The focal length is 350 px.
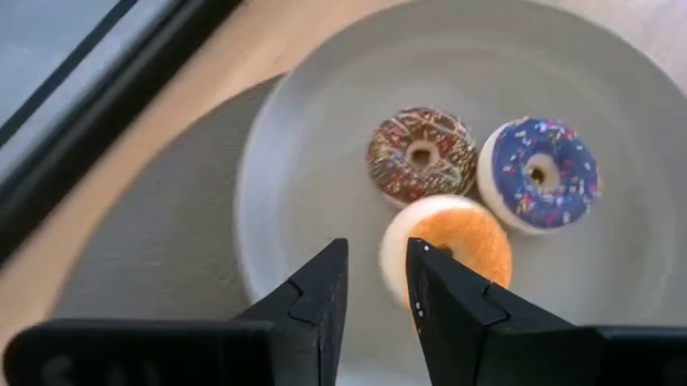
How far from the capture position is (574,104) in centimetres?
16.3

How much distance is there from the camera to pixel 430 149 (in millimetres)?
149

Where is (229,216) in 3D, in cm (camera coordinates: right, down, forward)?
(-5.8, 0.9, 17.2)

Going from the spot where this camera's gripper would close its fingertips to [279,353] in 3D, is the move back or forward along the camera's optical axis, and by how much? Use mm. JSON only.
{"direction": "back", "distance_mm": 73}

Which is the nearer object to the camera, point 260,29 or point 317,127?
point 317,127

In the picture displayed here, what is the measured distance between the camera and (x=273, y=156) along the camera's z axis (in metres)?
0.160

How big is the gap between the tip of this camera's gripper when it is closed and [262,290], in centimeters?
5.7

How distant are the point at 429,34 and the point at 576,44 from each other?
6.7cm

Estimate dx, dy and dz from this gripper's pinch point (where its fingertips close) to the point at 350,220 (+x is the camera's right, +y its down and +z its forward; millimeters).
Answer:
(-8, -8, 52)

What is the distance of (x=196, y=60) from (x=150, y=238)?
0.106m

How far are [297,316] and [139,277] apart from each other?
14.4 cm

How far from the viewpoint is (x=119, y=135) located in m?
0.194

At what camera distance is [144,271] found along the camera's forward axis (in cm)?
16.9

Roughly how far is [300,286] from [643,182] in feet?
0.529

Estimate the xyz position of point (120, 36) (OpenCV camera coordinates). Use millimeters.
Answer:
(-129, -92, 196)

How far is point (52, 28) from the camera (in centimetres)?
21.6

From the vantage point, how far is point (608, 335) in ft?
0.116

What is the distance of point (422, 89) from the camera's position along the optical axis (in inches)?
6.84

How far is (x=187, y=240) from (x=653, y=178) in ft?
0.703

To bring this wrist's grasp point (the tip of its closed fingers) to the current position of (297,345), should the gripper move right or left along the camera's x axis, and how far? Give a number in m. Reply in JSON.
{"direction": "left", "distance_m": 0.016}

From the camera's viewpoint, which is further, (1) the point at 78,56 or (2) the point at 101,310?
(1) the point at 78,56

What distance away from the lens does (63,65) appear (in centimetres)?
20.1

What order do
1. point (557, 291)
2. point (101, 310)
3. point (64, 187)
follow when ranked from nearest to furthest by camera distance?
point (557, 291) → point (101, 310) → point (64, 187)

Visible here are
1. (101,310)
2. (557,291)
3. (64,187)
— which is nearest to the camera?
(557,291)

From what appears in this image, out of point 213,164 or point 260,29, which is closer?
point 213,164

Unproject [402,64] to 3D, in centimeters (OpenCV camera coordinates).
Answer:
(2.7, -6.6, 17.2)

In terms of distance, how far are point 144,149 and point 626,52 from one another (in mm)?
240
